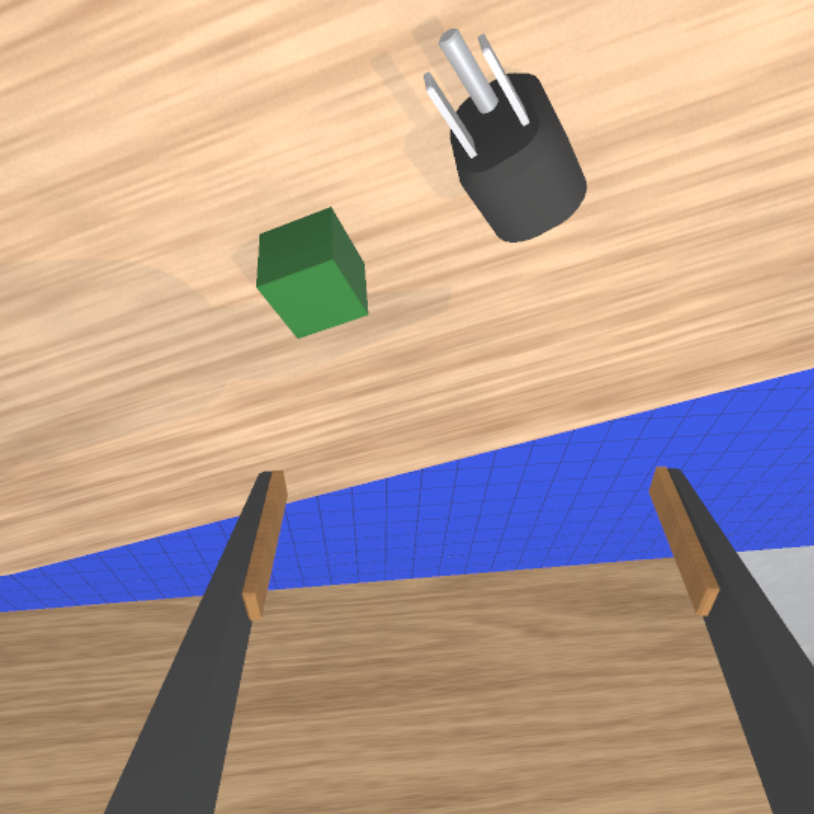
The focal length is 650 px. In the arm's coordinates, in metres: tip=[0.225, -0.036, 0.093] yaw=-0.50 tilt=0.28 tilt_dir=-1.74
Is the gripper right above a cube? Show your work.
Cube: at (312, 273)
Spot straight below the gripper: (424, 214)
Error right in the image ≈ -0.032 m
Error up in the image ≈ 0.001 m
Image right, in the arm's axes = (cos(yaw), sin(yaw)) = (cos(-0.50), sin(-0.50)) = (0.878, -0.479)
Image up, in the arm's axes = (-sin(yaw), cos(yaw)) = (0.479, 0.878)
Move = error right × image right + error up × image up = -0.032 × (0.878, -0.479) + 0.001 × (0.479, 0.878) = (-0.028, 0.016) m
Goal = tip + move = (0.225, -0.036) + (-0.028, 0.016) = (0.197, -0.020) m
Distance to move = √((-0.028)² + 0.016²) = 0.032 m
Lined up (within 0.02 m)? 0.032 ≥ 0.02, so no
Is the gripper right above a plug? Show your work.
Plug: at (508, 145)
Spot straight below the gripper: (424, 214)
Error right in the image ≈ 0.014 m
Error up in the image ≈ 0.039 m
Image right, in the arm's axes = (cos(yaw), sin(yaw)) = (cos(-0.50), sin(-0.50)) = (0.878, -0.479)
Image up, in the arm's axes = (-sin(yaw), cos(yaw)) = (0.479, 0.878)
Move = error right × image right + error up × image up = 0.014 × (0.878, -0.479) + 0.039 × (0.479, 0.878) = (0.031, 0.028) m
Goal = tip + move = (0.225, -0.036) + (0.031, 0.028) = (0.256, -0.008) m
Distance to move = √(0.031² + 0.028²) = 0.042 m
Lined up (within 0.02 m)? 0.042 ≥ 0.02, so no
